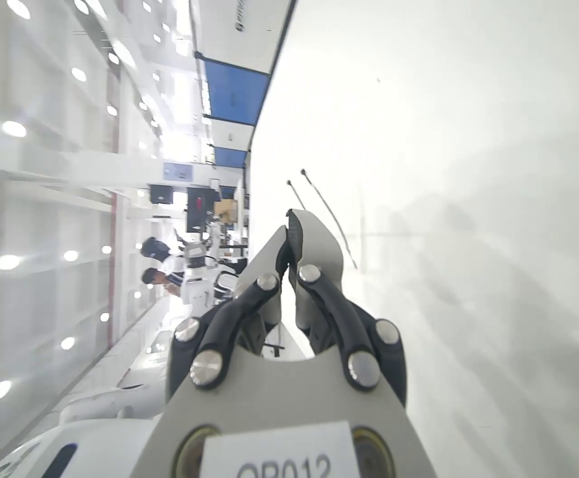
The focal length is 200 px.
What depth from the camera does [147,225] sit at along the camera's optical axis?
453.4 centimetres

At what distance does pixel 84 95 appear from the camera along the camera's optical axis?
329.2 cm

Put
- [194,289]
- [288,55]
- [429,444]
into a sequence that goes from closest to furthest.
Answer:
1. [429,444]
2. [288,55]
3. [194,289]

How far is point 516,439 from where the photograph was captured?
0.255 feet

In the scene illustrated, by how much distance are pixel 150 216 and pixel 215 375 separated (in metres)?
5.44

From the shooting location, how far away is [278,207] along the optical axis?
46.2 centimetres

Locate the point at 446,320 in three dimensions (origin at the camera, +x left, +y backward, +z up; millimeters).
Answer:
(-75, -105, -51)

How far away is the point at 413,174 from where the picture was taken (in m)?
0.13

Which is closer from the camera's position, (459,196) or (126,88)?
(459,196)

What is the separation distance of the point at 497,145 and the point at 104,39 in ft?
18.98

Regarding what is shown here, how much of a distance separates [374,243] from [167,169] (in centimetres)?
425.9

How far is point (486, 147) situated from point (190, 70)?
592.4cm

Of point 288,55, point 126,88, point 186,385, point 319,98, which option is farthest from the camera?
point 126,88

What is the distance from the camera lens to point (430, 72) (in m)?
0.12

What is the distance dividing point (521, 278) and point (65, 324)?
16.897ft

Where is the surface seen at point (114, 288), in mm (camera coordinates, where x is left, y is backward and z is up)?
(3794, -4039, -1288)

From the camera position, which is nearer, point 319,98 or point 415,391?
point 415,391

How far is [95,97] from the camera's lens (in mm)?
3480

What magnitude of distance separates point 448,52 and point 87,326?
214.99 inches

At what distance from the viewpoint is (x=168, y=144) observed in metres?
4.81

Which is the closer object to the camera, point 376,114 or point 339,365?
point 339,365

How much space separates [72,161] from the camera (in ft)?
9.60

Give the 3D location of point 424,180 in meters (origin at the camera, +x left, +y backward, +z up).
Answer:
(-0.072, -0.118, 0.026)
